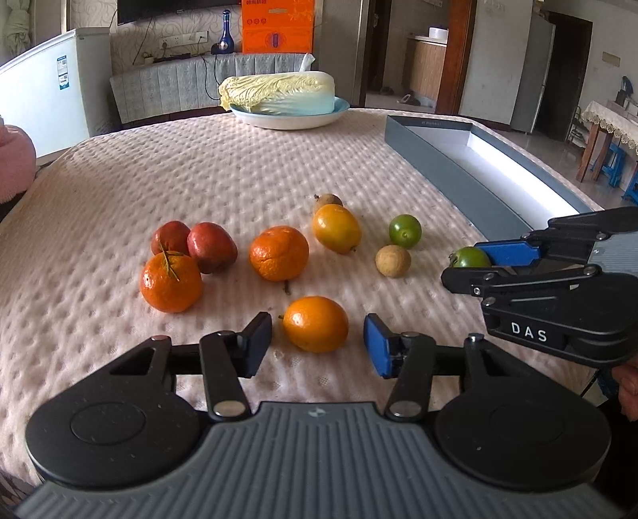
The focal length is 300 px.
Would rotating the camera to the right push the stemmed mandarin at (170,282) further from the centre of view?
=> Yes.
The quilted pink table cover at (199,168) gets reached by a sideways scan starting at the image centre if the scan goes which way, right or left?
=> Left.
